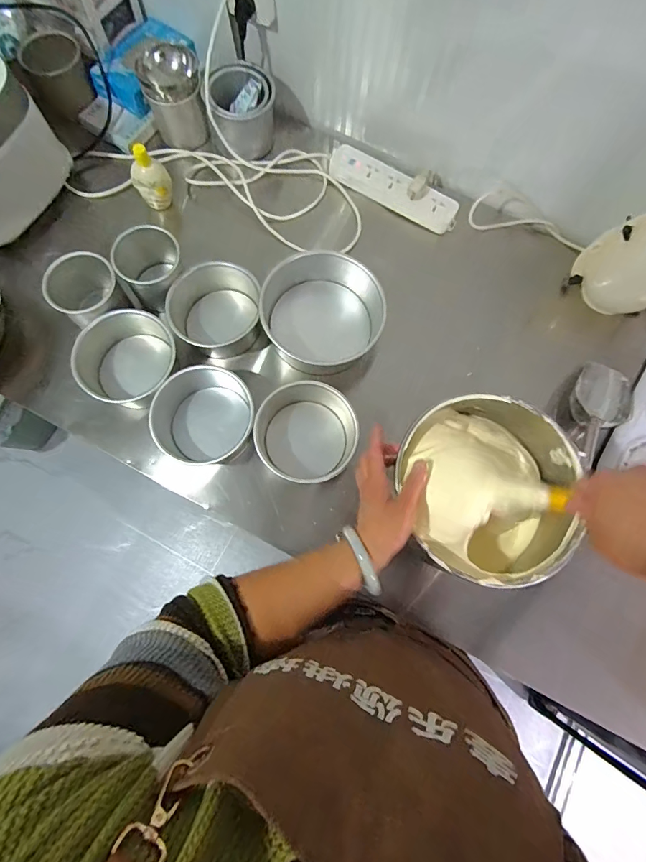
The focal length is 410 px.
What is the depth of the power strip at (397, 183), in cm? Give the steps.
Edges: (330, 157), (454, 222)
Physical size ≈ 27.8 cm
Apparent size = sqrt((454 - 330)^2 + (222 - 157)^2) = 140 px
Depth = focal length * physical size / apparent size = 410 * 27.8 / 140 = 81.4 cm
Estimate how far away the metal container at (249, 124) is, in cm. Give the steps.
Edges: (243, 61), (243, 158)
Physical size ≈ 18.8 cm
Apparent size = 158 - 61 = 97 px
Depth = focal length * physical size / apparent size = 410 * 18.8 / 97 = 79.5 cm
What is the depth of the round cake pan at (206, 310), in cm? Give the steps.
Edges: (212, 261), (212, 358)
Physical size ≈ 17.0 cm
Apparent size = 358 - 261 = 97 px
Depth = focal length * physical size / apparent size = 410 * 17.0 / 97 = 71.9 cm
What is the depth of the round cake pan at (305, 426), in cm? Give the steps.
Edges: (252, 432), (359, 432)
Physical size ≈ 17.6 cm
Apparent size = 359 - 252 = 107 px
Depth = focal length * physical size / apparent size = 410 * 17.6 / 107 = 67.4 cm
